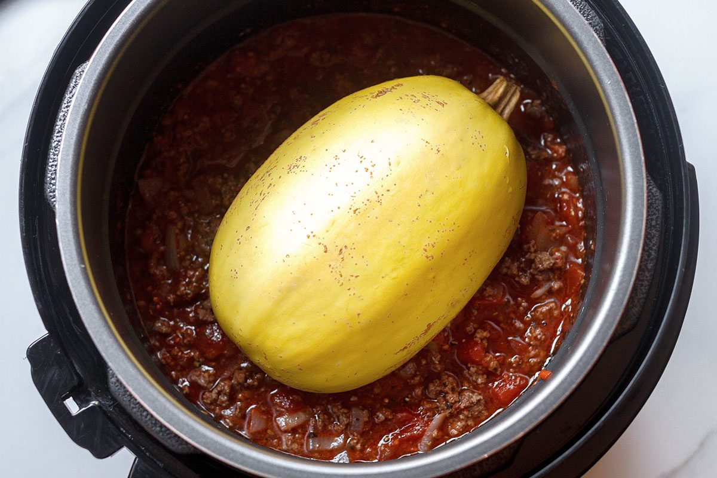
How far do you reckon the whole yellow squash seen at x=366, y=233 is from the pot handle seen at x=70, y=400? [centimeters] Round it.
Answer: 17 cm
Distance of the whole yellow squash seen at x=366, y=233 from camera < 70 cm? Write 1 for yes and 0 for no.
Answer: 1
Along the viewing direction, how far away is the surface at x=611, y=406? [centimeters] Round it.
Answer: 48 cm
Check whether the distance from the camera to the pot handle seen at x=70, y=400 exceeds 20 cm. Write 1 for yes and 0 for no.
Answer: 1
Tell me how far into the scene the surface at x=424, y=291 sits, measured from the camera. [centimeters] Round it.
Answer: 46 cm
